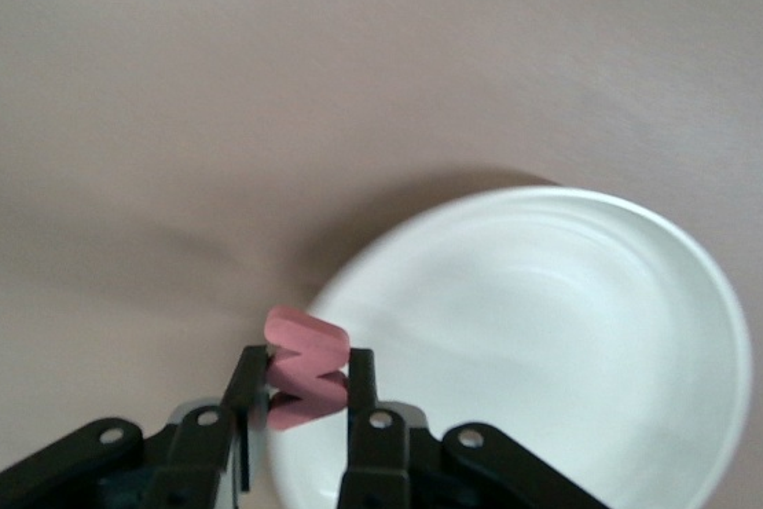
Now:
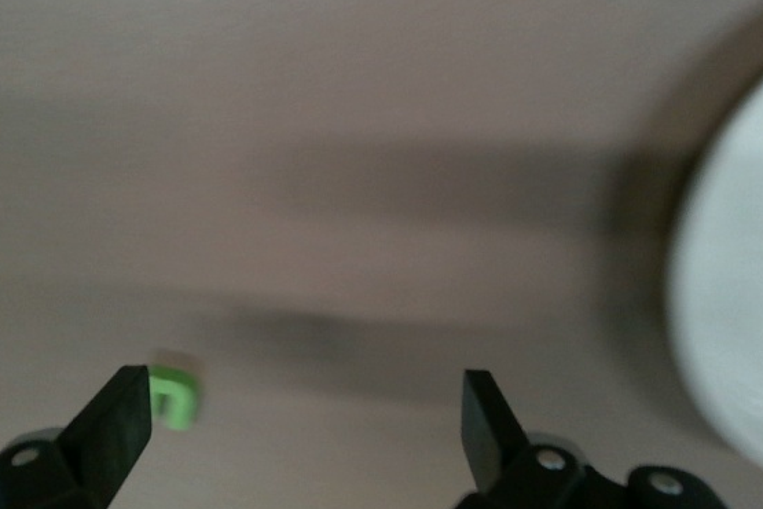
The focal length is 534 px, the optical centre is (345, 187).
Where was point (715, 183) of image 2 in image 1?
[343, 309]
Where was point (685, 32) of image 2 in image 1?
[359, 173]
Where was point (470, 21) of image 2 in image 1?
[177, 101]
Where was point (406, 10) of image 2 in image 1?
[119, 70]
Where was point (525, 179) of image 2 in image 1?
[195, 257]
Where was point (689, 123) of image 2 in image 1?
[347, 250]
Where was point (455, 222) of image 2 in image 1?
[120, 277]
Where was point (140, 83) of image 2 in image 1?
out of view
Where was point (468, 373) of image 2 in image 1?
on the gripper
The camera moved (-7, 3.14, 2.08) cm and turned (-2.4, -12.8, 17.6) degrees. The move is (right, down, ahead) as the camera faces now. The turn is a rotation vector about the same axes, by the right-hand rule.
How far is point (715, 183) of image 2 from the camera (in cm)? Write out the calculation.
Same point in image 1: (343, 309)
Lens distortion: small
With the camera's turn undone = (343, 309) rotated by (2.4, 12.8, -17.6) degrees = (497, 266)
Parallax in x = 497 − 715 = -218 px
Pixels from centre = 497 − 345 = 152 px
Depth = (focal length × move right − pixels from centre × move ahead) ÷ parallax = (534 × (-7) − 152 × 2.08) ÷ (-218) = (-3738 − 316.16) ÷ (-218) = -4054.16 ÷ (-218) = 18.6 cm
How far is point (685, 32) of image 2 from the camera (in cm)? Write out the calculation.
Same point in image 1: (359, 173)
Lens distortion: small
With the camera's turn undone = (359, 173) rotated by (2.4, 12.8, -17.6) degrees = (471, 128)
Parallax in x = 471 − 685 = -214 px
Pixels from centre = 471 − 345 = 126 px
Depth = (focal length × move right − pixels from centre × move ahead) ÷ parallax = (534 × (-7) − 126 × 2.08) ÷ (-214) = (-3738 − 262.08) ÷ (-214) = -4000.08 ÷ (-214) = 18.7 cm
